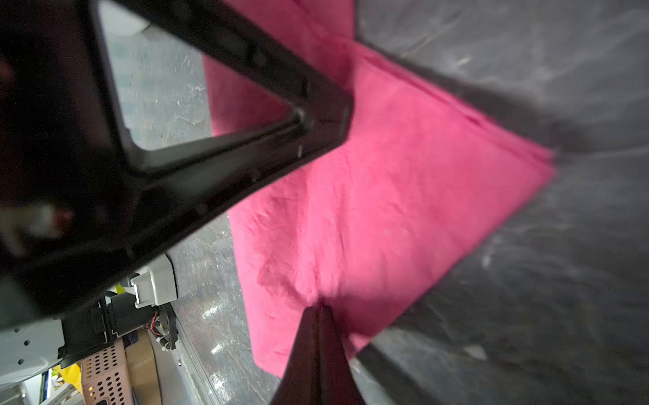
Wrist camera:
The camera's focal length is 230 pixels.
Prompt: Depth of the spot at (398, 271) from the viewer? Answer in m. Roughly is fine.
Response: 0.07 metres.

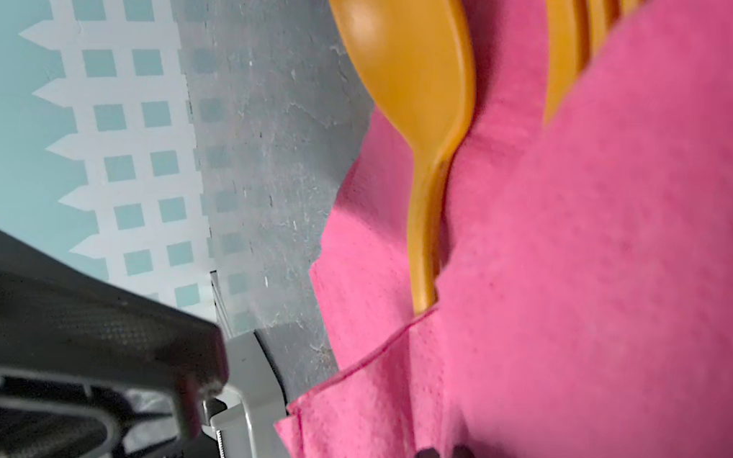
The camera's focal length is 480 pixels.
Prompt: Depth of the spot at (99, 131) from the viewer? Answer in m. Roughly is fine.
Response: 0.66 metres.

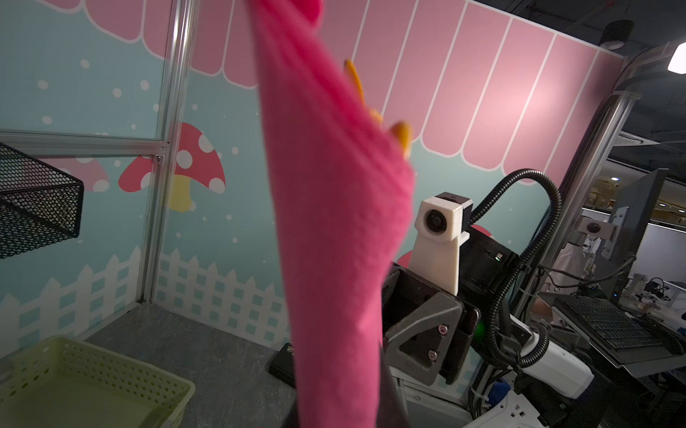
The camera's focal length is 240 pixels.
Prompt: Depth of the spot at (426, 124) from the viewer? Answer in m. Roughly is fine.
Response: 0.58 metres.

